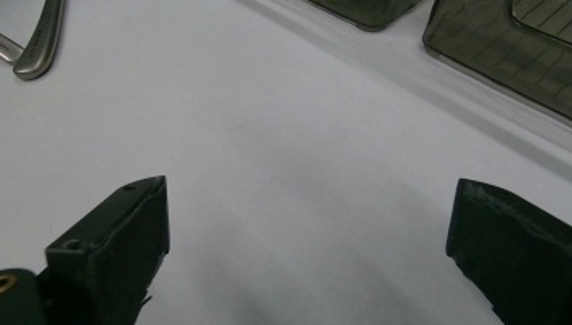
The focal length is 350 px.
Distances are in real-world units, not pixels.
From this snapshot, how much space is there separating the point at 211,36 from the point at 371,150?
0.123 m

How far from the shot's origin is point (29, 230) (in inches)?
5.35

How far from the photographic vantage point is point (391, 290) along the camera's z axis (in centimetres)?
12.0

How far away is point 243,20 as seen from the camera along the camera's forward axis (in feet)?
0.725

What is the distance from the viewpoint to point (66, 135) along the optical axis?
6.54 inches

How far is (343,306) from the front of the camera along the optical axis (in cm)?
11.7

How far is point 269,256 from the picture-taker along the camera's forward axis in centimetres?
12.8

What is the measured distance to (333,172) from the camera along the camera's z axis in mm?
150

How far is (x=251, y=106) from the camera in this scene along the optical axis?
175 millimetres

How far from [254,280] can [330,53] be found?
0.132m

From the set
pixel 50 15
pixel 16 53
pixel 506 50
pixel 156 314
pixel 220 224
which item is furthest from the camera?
pixel 50 15

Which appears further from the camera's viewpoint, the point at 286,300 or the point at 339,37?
the point at 339,37

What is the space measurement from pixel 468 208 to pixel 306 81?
117 mm

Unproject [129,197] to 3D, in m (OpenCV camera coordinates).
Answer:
(-0.034, 0.008, 0.075)

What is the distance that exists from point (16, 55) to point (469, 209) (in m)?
0.247

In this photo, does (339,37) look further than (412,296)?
Yes

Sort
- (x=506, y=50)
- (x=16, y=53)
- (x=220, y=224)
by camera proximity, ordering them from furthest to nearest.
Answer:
(x=16, y=53) → (x=506, y=50) → (x=220, y=224)

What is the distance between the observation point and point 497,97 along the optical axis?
175 mm

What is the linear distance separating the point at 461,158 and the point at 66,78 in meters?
0.209

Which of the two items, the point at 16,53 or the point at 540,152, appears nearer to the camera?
the point at 540,152

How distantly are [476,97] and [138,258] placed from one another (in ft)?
0.557

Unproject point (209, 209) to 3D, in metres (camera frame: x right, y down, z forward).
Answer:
(-0.031, 0.019, 0.140)

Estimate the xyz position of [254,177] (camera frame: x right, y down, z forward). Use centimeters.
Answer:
(-1.3, 0.7, 14.9)
